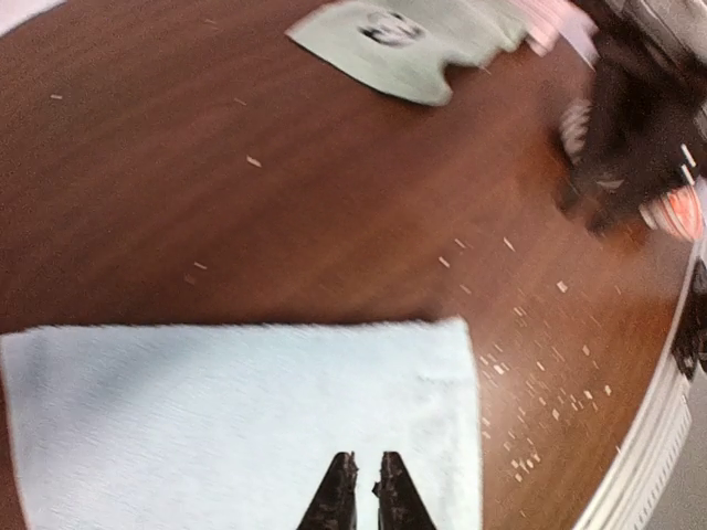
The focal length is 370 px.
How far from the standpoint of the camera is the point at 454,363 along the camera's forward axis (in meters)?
0.23

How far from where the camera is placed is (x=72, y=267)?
18.4cm

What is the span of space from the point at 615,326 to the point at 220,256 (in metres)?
0.36

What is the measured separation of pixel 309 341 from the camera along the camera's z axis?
218mm

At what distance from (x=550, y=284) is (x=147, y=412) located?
1.043 ft

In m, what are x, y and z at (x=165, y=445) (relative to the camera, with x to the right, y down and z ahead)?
(-0.114, 0.098, 0.179)

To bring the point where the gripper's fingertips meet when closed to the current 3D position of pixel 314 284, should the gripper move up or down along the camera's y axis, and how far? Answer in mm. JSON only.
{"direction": "up", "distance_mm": 48}

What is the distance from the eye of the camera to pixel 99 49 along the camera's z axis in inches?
8.47

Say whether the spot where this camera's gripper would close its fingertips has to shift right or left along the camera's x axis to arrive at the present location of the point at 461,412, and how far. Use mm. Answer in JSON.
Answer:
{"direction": "right", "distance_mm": 64}

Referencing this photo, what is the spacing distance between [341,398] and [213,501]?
10.3cm

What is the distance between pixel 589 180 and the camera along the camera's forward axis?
0.16 metres

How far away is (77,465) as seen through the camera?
0.518 feet

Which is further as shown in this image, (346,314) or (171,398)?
(346,314)

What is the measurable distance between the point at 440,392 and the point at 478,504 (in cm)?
9.4

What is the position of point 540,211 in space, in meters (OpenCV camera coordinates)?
(0.163, -0.059, 0.310)

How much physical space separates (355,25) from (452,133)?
0.13m

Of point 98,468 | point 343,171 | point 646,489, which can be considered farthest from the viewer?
point 646,489

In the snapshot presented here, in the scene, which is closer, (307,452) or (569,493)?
(307,452)

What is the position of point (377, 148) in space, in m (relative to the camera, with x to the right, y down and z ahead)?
(0.011, -0.096, 0.269)

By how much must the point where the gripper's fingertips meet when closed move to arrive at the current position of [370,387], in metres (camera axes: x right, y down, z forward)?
(0.004, 0.015, 0.128)

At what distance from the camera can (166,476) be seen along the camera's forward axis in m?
0.17

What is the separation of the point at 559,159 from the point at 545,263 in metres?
0.13

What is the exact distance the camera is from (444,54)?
0.28 meters

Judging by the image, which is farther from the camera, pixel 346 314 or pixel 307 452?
pixel 346 314

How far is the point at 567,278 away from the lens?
0.995 ft

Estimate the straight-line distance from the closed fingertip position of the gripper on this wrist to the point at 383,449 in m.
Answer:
0.14

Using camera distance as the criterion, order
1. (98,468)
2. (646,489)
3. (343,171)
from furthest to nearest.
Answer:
(646,489)
(343,171)
(98,468)
